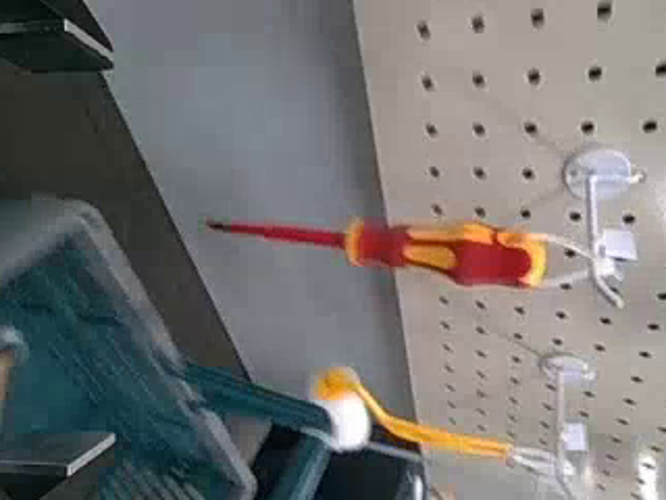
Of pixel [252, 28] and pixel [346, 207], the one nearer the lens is pixel [252, 28].
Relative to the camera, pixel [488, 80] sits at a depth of 24.9 cm.
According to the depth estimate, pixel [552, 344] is 34.8 cm from the camera.
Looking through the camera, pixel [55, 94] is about 37.5 cm away.
